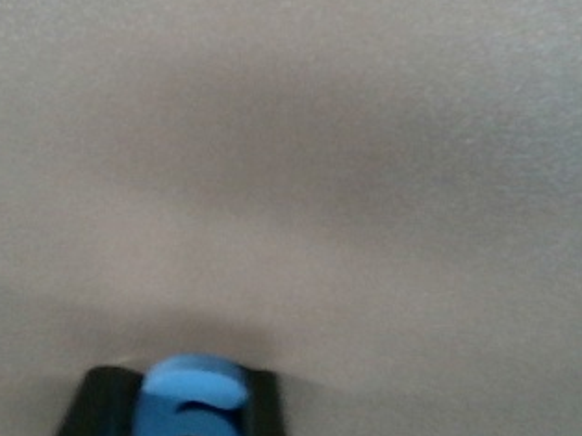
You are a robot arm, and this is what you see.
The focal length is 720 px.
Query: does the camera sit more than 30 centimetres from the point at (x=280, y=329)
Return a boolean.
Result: False
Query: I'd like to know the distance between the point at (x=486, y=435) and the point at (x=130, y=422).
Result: 7.8 centimetres
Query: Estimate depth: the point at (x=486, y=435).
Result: 16.6 centimetres
